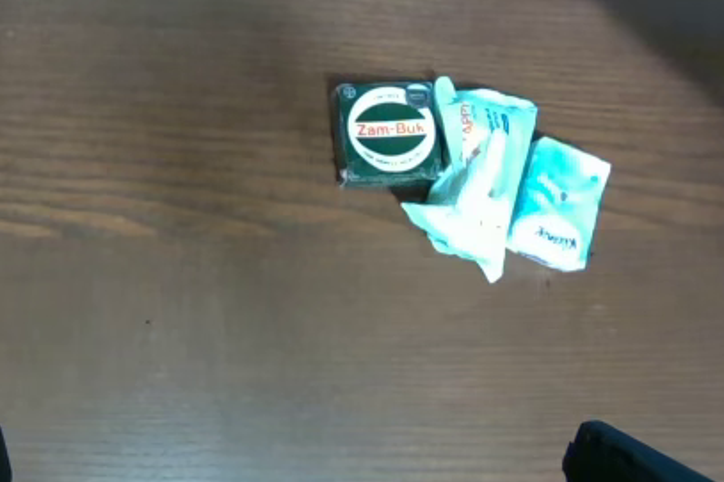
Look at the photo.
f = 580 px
fingertip distance (the dark green Zam-Buk tin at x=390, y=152): 29.0cm.
the packet at x=568, y=173 lateral displacement from the gripper axis: Right by 18.1cm.
TCP advance needed to reach the packet at x=568, y=173: 27.9cm.
